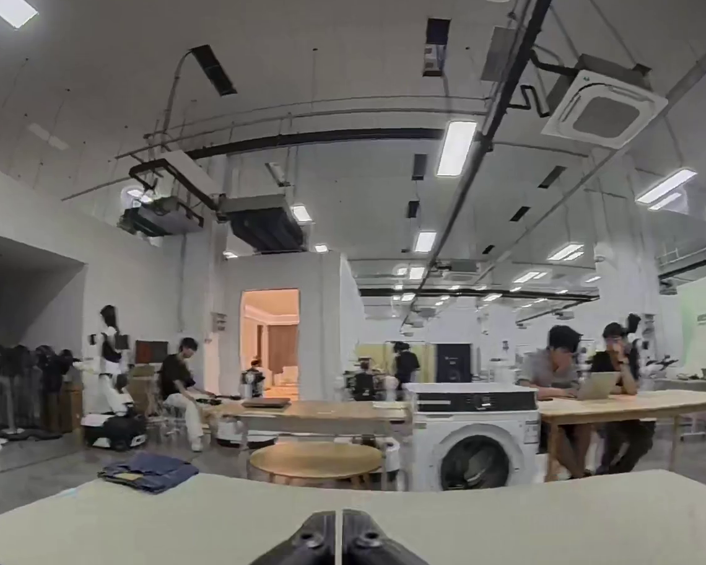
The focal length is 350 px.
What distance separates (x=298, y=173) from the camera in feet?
26.374

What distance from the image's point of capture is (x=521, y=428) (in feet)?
4.519

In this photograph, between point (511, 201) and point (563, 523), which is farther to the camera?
point (511, 201)

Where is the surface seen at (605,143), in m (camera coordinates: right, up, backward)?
(2.730, 1.667, -3.112)

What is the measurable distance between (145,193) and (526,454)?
632.7 cm

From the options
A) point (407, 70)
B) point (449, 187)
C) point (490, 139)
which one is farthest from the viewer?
point (449, 187)

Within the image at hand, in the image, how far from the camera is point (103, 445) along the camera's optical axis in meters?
2.734

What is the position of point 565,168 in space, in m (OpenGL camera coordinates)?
(4.807, 2.819, -7.070)

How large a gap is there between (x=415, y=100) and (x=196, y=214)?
4.414 meters

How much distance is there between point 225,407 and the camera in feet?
5.385

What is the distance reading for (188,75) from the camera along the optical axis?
4.719 meters

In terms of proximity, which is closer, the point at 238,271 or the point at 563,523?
the point at 563,523

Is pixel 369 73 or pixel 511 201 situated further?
pixel 511 201

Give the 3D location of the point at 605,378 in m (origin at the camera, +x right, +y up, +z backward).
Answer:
(1.557, -0.495, -1.752)

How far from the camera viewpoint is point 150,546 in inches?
19.12

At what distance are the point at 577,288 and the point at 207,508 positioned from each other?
1053.4 cm

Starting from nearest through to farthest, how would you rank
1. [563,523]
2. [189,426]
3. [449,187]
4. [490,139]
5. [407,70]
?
[563,523]
[189,426]
[490,139]
[407,70]
[449,187]

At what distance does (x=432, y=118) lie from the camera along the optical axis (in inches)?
236.81

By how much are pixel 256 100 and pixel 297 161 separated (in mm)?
2140

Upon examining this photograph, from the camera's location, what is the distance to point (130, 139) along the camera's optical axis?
5.890 meters

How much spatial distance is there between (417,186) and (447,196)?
0.935m

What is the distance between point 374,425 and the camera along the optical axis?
4.935 ft

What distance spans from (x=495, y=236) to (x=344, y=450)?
31.315ft
